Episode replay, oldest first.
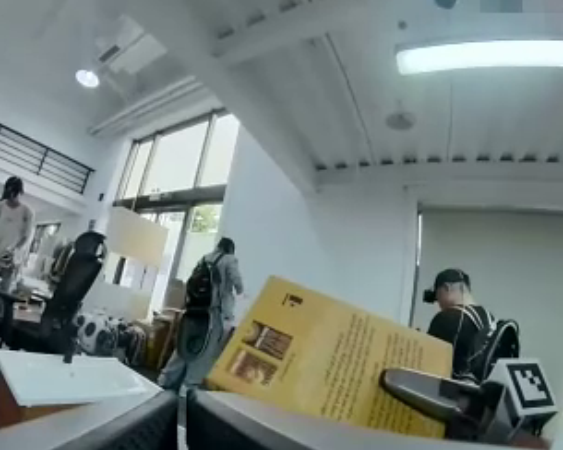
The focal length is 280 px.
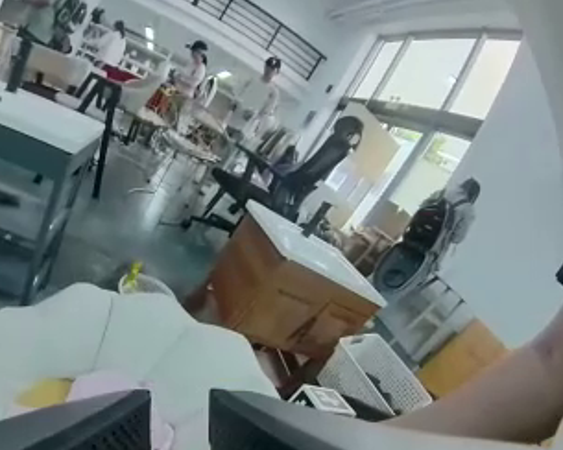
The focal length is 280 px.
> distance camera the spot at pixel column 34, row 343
1.5 feet.
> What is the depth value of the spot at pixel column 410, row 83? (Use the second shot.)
16.5 feet.
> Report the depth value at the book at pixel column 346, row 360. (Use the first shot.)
0.9 feet.
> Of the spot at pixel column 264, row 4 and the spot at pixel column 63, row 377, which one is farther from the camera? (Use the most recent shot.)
The spot at pixel column 264, row 4.
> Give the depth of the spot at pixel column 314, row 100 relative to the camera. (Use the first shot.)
8.1 feet.
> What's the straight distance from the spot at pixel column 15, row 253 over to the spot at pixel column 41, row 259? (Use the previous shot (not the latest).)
15.0 feet.
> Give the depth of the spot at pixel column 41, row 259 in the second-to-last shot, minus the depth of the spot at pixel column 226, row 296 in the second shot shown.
12.8 feet.
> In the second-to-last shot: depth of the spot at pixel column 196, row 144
17.5 feet.
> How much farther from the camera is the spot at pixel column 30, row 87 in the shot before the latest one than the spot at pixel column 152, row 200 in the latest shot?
8.2 feet.
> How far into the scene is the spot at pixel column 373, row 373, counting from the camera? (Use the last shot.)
3.8 feet.
